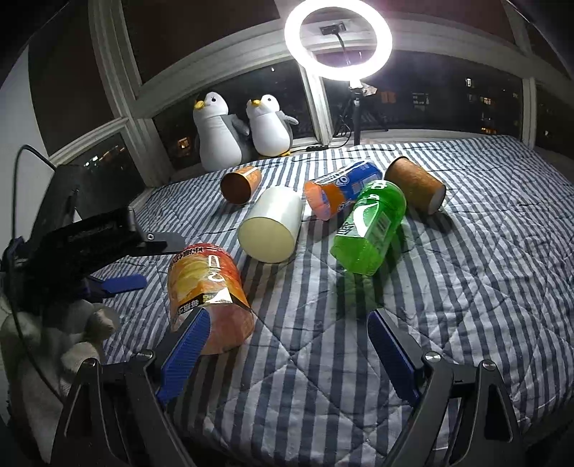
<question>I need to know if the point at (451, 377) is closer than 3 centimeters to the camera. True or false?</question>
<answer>False.</answer>
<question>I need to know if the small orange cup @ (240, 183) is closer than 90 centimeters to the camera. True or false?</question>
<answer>True.</answer>
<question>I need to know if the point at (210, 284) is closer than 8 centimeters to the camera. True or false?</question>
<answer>False.</answer>
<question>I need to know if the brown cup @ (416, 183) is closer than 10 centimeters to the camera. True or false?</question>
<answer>False.</answer>
